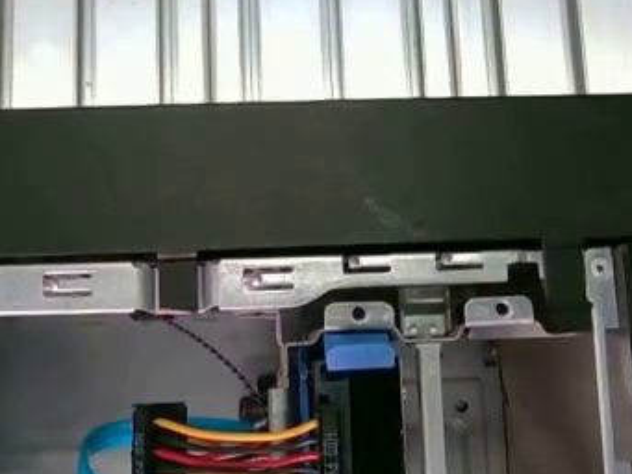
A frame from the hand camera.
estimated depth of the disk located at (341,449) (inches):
7
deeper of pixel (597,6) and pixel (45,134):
pixel (597,6)
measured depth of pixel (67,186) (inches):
7
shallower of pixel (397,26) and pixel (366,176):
pixel (366,176)
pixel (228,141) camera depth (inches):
7
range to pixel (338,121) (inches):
7
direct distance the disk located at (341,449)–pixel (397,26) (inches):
10
